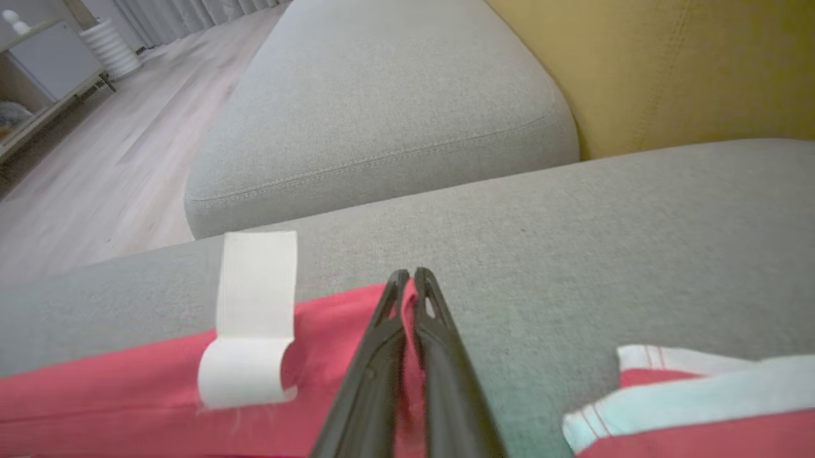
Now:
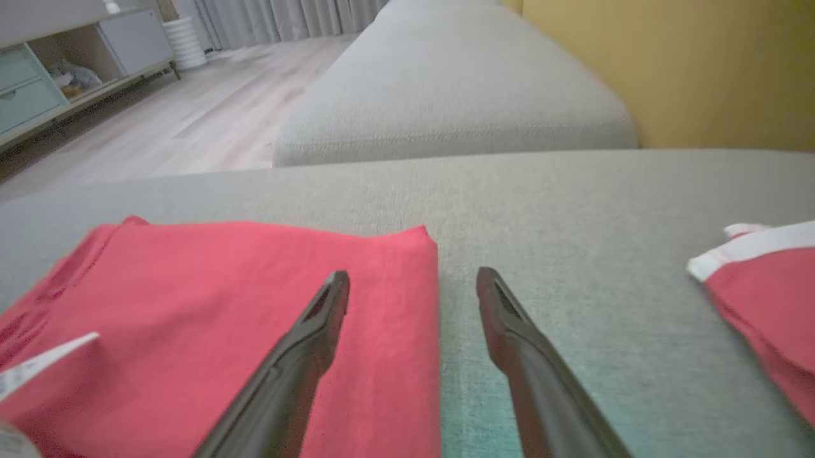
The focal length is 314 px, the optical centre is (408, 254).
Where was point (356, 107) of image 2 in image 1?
[257, 144]
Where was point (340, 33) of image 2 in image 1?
[275, 4]
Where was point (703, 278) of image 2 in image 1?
[576, 451]
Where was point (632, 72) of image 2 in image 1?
[563, 44]
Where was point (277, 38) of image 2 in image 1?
[210, 22]
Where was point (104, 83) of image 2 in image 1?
[35, 113]
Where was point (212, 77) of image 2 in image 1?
[148, 82]
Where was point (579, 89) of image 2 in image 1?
[502, 79]
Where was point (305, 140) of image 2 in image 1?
[208, 194]
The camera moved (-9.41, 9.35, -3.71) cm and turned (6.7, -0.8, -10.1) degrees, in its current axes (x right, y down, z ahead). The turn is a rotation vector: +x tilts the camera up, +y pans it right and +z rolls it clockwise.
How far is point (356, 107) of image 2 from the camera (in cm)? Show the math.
Match in image 1: (257, 144)
Lens distortion: small
With the camera's turn undone = (257, 144) rotated by (-6.7, 0.8, 10.1) degrees = (285, 161)
Disparity in x = 285 − 356 = -71 px
Pixels from centre = 285 − 408 = -123 px
Depth = (focal length × move right − pixels from centre × move ahead) ÷ disparity = (314 × (-9.41) − (-123) × (-3.71)) ÷ (-71) = (-2954.74 − 456.33) ÷ (-71) = -3411.07 ÷ (-71) = 48.0 cm
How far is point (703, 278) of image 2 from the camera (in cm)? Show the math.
Match in image 1: (576, 451)
Lens distortion: too large to triangulate
Estimated depth ≈ 15.2 cm
